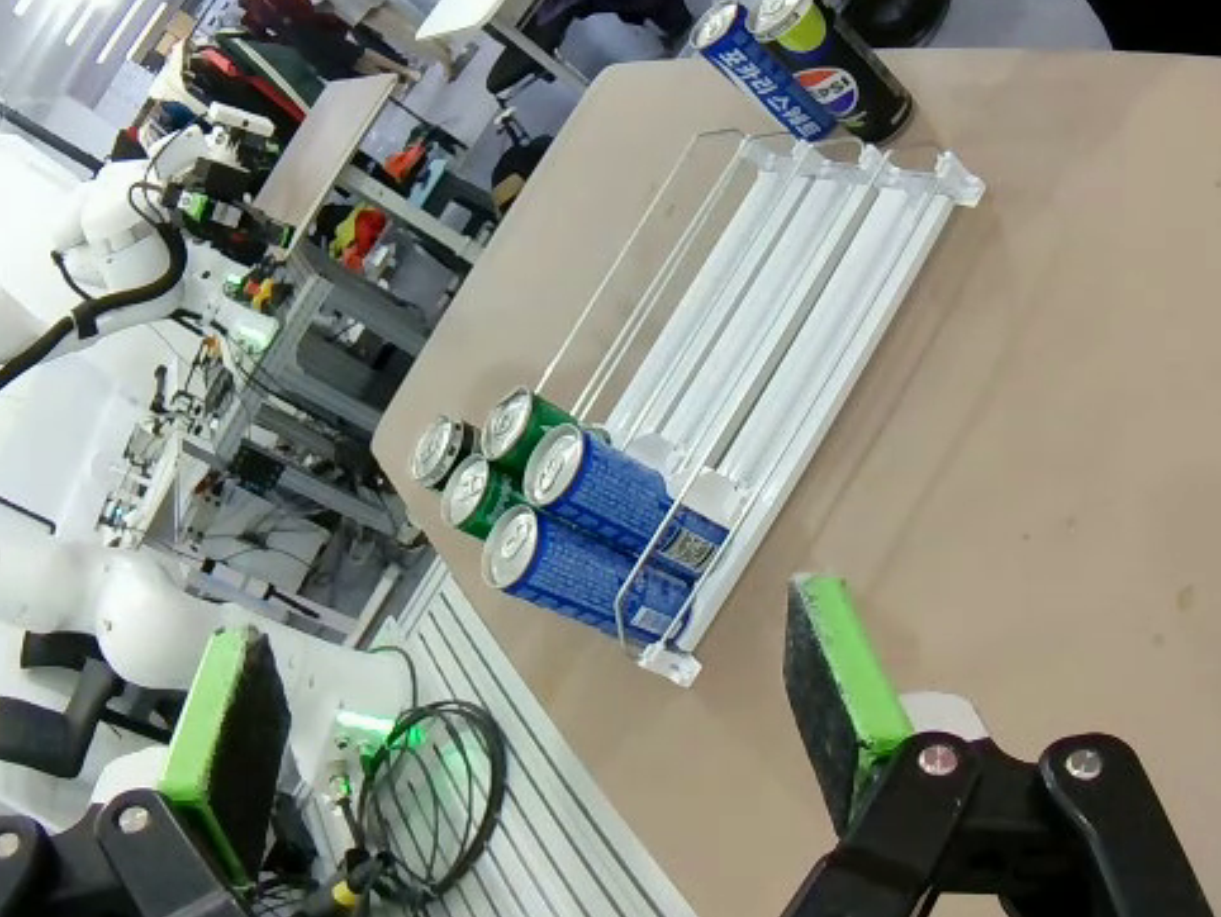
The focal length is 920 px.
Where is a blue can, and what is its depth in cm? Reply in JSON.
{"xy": [583, 482], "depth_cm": 51.6}
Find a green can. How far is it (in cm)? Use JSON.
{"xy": [482, 495], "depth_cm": 58.1}
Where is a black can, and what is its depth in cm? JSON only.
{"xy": [827, 56], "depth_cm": 61.4}
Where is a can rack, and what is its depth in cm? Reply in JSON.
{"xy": [730, 368], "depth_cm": 67.0}
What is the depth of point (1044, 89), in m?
0.559
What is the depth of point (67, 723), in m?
2.760
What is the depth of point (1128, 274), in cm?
45.0
